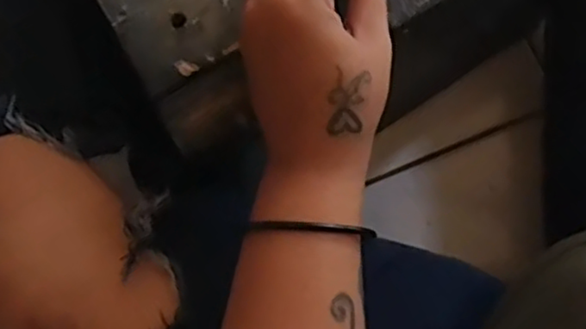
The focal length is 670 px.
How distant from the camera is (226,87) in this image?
0.349 metres

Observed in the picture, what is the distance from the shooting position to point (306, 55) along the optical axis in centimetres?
28.9

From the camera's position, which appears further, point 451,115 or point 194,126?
point 451,115

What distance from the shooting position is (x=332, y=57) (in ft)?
0.937

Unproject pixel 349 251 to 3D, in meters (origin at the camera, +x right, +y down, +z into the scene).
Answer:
(0.025, 0.038, 0.296)

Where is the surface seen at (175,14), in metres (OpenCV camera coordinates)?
(-0.062, -0.080, 0.360)

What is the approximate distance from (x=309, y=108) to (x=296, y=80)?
0.045 ft

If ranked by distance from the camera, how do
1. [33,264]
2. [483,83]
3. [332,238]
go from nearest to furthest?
[332,238]
[33,264]
[483,83]

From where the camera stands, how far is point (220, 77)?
35.1 cm

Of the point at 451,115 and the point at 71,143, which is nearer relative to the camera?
the point at 71,143

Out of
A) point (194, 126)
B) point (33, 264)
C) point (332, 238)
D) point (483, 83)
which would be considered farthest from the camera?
point (483, 83)

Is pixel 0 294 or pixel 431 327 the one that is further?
pixel 0 294

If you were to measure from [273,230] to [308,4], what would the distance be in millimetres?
98

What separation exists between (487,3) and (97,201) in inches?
13.37

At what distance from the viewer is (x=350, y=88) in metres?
0.290

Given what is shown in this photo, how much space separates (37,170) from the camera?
410mm

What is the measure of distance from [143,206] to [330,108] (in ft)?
0.470

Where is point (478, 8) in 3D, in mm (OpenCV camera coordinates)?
(154, -130, 536)

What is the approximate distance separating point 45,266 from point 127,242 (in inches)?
1.78

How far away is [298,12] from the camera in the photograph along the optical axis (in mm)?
282

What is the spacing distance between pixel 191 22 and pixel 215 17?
0.043 feet

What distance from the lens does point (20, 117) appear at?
0.425 metres

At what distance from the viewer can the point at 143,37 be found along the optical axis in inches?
14.20
